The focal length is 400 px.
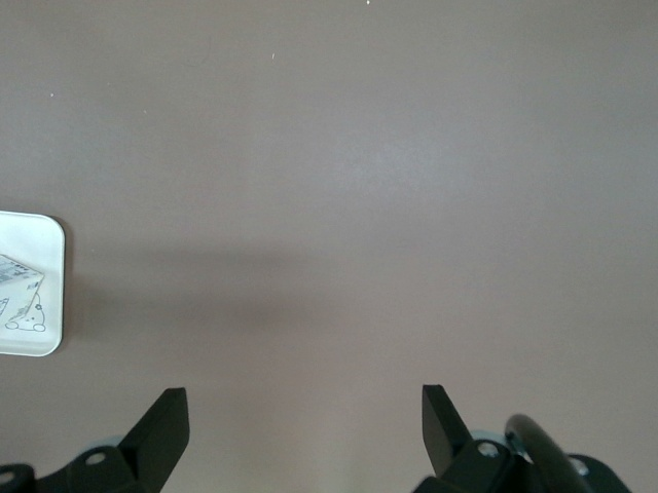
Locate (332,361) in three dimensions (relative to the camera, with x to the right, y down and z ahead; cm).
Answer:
(0.2, 18.0, 63.4)

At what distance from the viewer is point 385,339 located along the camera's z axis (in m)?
0.632

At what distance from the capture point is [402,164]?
601 mm

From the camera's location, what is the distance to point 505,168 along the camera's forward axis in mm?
605

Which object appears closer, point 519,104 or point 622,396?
point 519,104

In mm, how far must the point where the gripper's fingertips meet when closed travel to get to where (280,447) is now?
560

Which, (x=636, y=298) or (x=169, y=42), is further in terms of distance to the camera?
(x=636, y=298)

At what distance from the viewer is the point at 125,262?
0.608 m

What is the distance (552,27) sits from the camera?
581mm

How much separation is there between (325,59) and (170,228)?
0.343m

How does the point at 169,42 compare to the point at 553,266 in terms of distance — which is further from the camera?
the point at 553,266

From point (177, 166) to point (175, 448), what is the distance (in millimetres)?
524

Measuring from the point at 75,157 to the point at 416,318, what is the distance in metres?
0.574

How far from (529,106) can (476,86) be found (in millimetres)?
87

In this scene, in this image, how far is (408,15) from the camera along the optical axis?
57.5cm

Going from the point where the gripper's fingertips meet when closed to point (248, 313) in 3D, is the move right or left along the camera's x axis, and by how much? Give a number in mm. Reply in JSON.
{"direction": "left", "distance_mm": 119}

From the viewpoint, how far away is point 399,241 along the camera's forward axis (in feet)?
2.015

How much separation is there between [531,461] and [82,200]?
663 mm

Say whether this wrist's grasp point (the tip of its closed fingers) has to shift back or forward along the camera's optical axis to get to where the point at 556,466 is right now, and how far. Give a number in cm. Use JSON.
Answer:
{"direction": "back", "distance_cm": 6.7}

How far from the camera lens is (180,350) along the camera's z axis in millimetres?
626

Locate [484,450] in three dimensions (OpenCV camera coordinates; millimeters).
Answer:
(41, 54, 104)

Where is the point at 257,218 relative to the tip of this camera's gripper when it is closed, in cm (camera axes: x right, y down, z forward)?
(-10.1, -10.5, 44.1)

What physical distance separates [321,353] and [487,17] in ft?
1.854

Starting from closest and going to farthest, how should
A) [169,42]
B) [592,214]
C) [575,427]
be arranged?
[169,42]
[592,214]
[575,427]

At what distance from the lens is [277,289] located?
2.029ft

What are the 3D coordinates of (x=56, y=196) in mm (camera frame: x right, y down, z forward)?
(-414, -78, 593)

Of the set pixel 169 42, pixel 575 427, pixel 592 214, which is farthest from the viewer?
pixel 575 427
